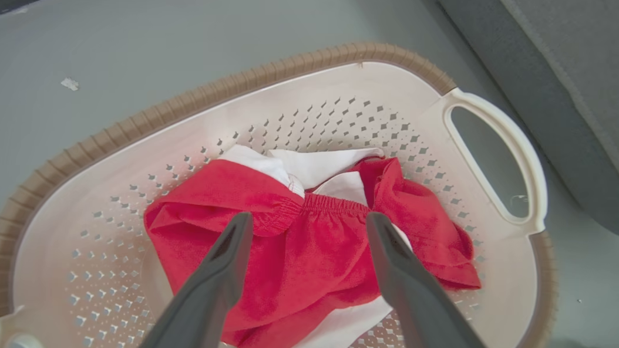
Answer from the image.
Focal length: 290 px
In terms of depth, which comes first from the camera: point (410, 219) or point (610, 191)?
a: point (410, 219)
b: point (610, 191)
a

If I drew a straight line from point (551, 67) to point (612, 9), how long would it be?
a: 12cm
b: 2cm
c: 4cm
d: 7cm
d

Work out whether point (46, 124) or point (612, 9) is the more distant one.
a: point (46, 124)
b: point (612, 9)
a

Depth reading at point (88, 256)?
a: 38cm
b: 81cm
c: 174cm
d: 18cm
d

Please tell me the depth of point (551, 67) as seen from the camera.
a: 114cm
b: 57cm
c: 227cm
d: 29cm
d

I'm wondering how far point (322, 78) is from point (88, 256).
a: 69cm
b: 29cm
c: 45cm
d: 19cm
d

